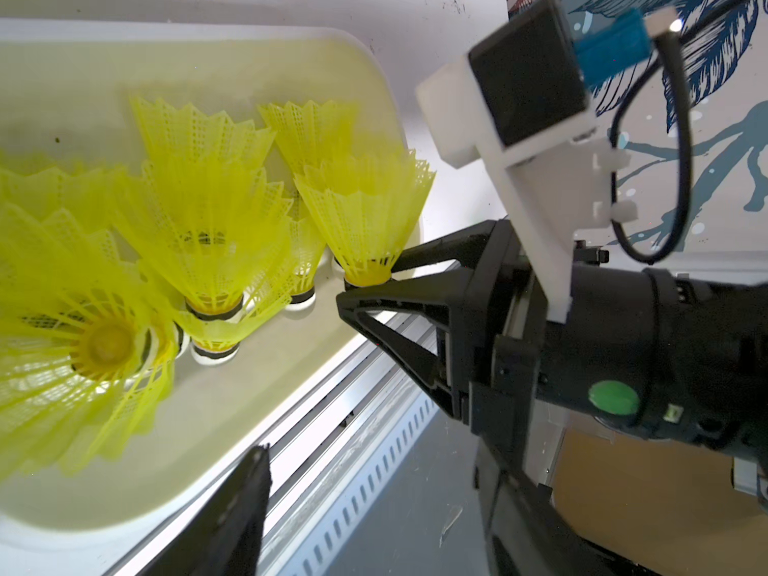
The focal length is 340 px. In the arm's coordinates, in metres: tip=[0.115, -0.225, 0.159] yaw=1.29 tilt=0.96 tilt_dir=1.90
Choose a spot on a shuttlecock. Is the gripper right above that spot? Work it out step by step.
Shuttlecock: at (34, 348)
Spot straight below the gripper: (179, 367)
Error right in the image: about -0.060 m
Error up in the image: about 0.024 m
Image right, in the arm's axes = (cos(yaw), sin(yaw)) = (cos(1.29), sin(1.29)) = (0.277, 0.961)
Image up, in the arm's axes = (-sin(yaw), cos(yaw)) = (-0.961, 0.277)
Move = error right * image right + error up * image up = -0.060 * (0.277, 0.961) + 0.024 * (-0.961, 0.277) = (-0.040, -0.051) m
New position = tip + move = (0.115, -0.225) + (-0.040, -0.051) = (0.075, -0.276) m
Length of the move = sqrt((-0.040)^2 + (-0.051)^2) = 0.065 m
Lined up (within 0.02 m)? 0.065 >= 0.02, so no
